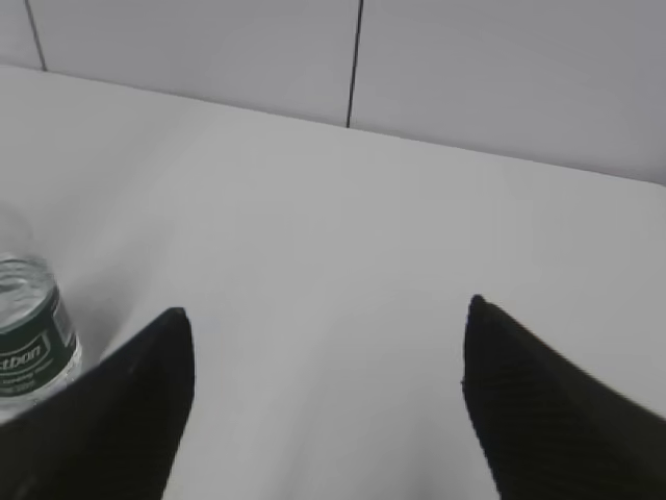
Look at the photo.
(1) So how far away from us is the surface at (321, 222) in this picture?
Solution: roughly 48.2 centimetres
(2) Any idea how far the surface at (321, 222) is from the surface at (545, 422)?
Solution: roughly 40.4 centimetres
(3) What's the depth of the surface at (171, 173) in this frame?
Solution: roughly 51.6 centimetres
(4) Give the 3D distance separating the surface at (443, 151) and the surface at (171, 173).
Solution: roughly 30.8 centimetres
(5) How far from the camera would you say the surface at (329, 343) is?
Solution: roughly 37.5 centimetres
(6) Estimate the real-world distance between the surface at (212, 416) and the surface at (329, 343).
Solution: roughly 9.6 centimetres
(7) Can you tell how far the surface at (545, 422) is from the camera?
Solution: roughly 8.2 centimetres
